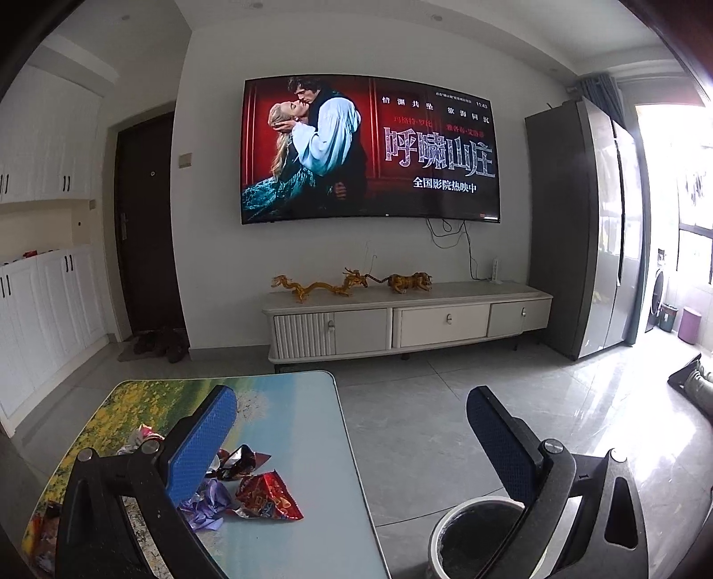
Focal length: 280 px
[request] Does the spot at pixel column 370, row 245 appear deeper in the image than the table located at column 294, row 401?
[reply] Yes.
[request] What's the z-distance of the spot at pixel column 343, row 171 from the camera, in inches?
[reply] That's 51.1 in.
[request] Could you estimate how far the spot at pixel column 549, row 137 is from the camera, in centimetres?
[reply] Maybe 123.1 cm.
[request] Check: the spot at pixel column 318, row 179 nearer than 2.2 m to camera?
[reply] Yes.
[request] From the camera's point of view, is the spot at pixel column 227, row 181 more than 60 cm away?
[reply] Yes.
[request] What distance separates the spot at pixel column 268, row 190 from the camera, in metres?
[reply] Its depth is about 1.268 m.
